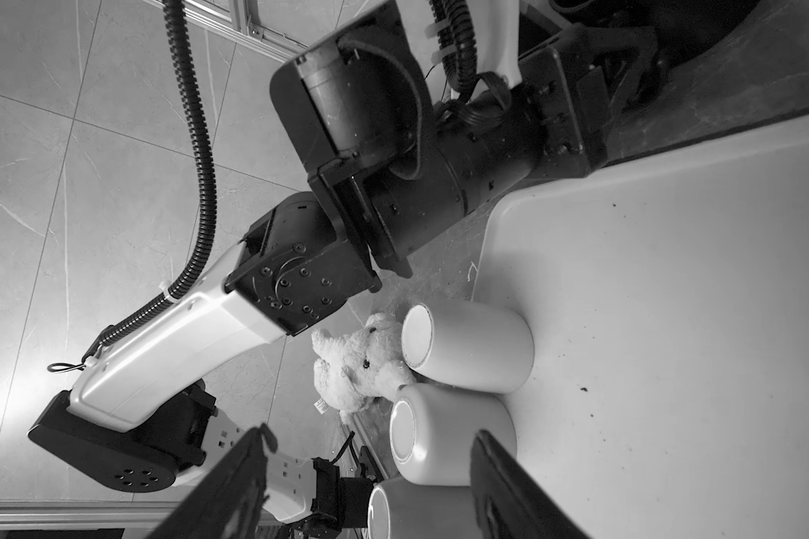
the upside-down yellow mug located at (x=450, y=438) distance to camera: 25.8 centimetres
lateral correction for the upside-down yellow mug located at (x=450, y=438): Right: 7.3 centimetres
